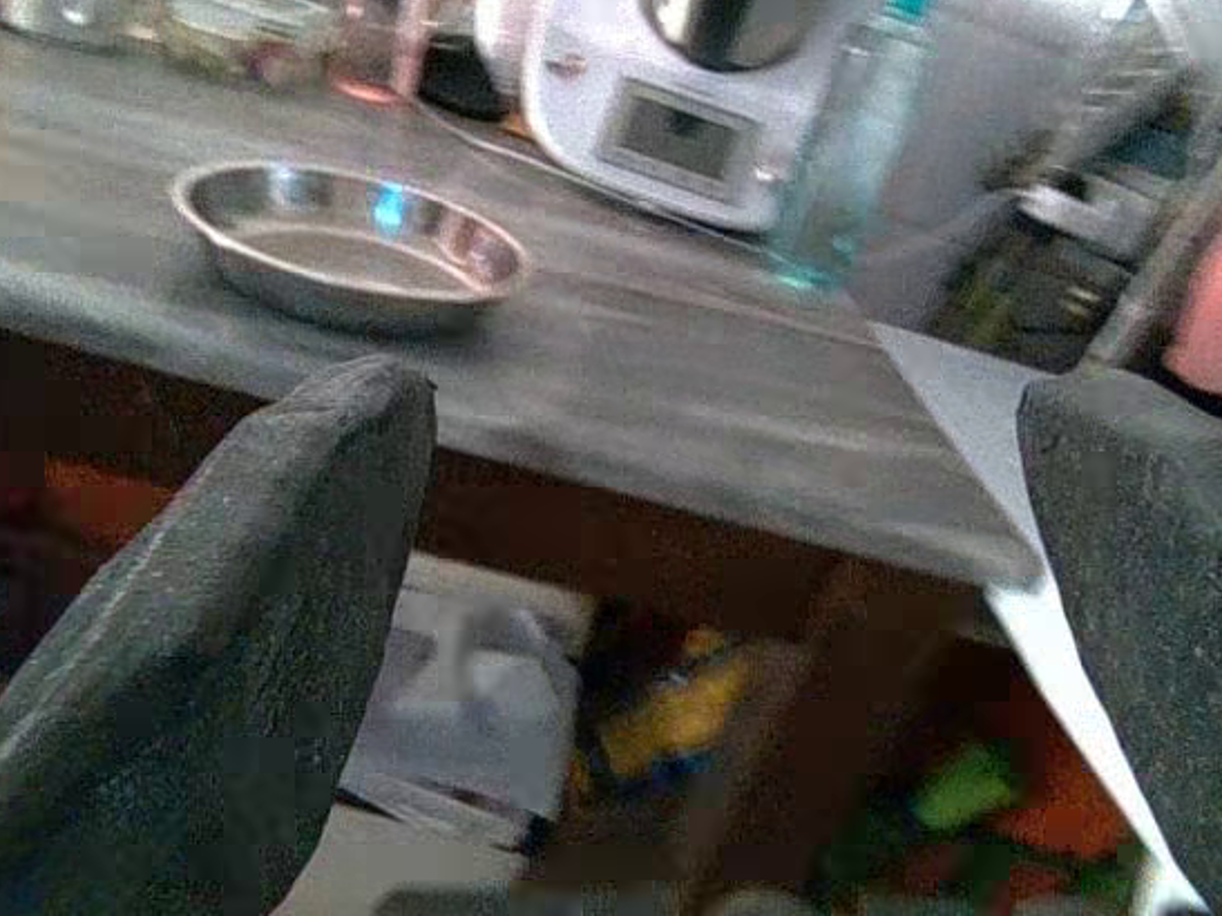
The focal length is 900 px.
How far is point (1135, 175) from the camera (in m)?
0.826
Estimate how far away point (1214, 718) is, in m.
0.068
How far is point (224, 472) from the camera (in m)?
0.069
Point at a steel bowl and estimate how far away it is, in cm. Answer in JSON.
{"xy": [336, 246], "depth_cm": 44.6}
